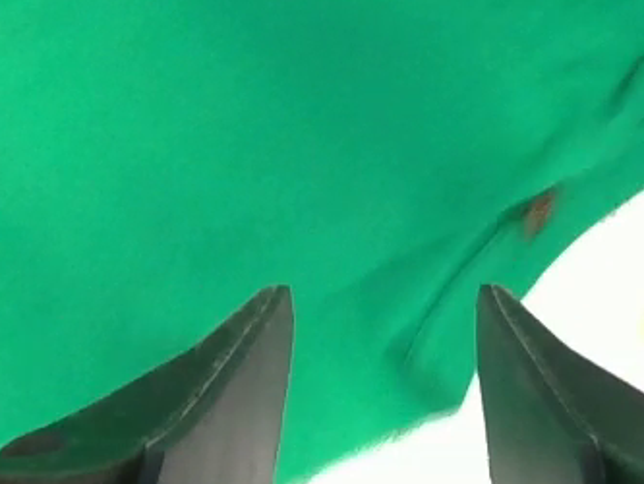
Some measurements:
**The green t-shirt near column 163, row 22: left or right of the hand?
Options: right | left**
left

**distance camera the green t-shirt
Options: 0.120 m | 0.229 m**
0.229 m

